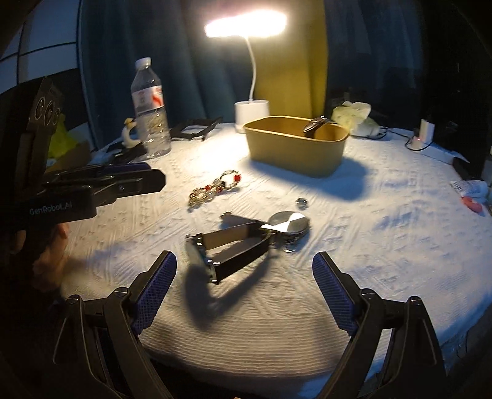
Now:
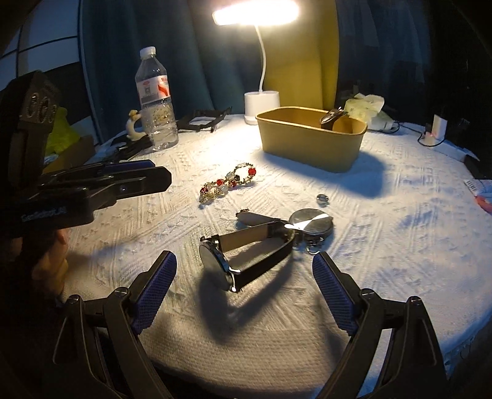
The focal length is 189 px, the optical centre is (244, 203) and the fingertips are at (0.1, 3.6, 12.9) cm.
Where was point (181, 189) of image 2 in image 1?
[172, 194]
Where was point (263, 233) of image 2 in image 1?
[243, 233]
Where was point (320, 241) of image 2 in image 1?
[295, 240]
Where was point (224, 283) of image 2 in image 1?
[206, 276]
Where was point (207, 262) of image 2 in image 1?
[193, 259]
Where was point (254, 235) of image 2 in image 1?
[235, 235]
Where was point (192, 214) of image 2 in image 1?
[181, 217]
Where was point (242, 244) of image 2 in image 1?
[224, 242]
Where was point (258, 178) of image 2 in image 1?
[243, 184]
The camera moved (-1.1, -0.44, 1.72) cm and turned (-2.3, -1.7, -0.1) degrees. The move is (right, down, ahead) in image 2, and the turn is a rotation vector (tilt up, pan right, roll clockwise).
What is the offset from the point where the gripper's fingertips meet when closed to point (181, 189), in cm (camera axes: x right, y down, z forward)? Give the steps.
In image 1: (172, 194)
Lens distortion: small
With the camera's turn undone = (172, 194) rotated by (2.3, 1.7, 0.1) degrees = (178, 186)
Shift in x = 178 - 181 = -3 px, too small to triangulate
Depth by eye: about 22.9 cm
Right of the camera: about -8.0 cm
Down from the camera: about -1.7 cm
Offset = (right, down, depth) - fingertips = (-8.0, -1.7, 22.9) - (0.1, 3.6, 12.9) = (-8.1, -5.3, 10.0) cm
Between the fingers? no
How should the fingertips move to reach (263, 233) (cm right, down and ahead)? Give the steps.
In image 1: (243, 233)
Lens distortion: small
With the camera's turn undone = (243, 233) rotated by (2.3, 1.7, 0.1) degrees = (249, 225)
Shift in x = 249 - 263 = -14 px
Pixels from centre = 249 - 244 = 5 px
Depth = (focal length * move right - pixels from centre * move ahead) / shift = (189 * (-1.1) - 5 * 1.72) / (-14) = (-207.9 - 8.6) / (-14) = -216.5 / (-14) = 15.5 cm
Right of the camera = (x - centre x) * depth / focal length = (263 - 244) * 15.5 / 189 = 1.6 cm
Down from the camera = (y - centre y) * depth / focal length = (233 - 203) * 15.5 / 189 = 2.5 cm
Offset = (right, down, depth) - fingertips = (1.6, 2.5, 15.5) - (0.1, 3.6, 12.9) = (1.5, -1.1, 2.6) cm
Between the fingers? no
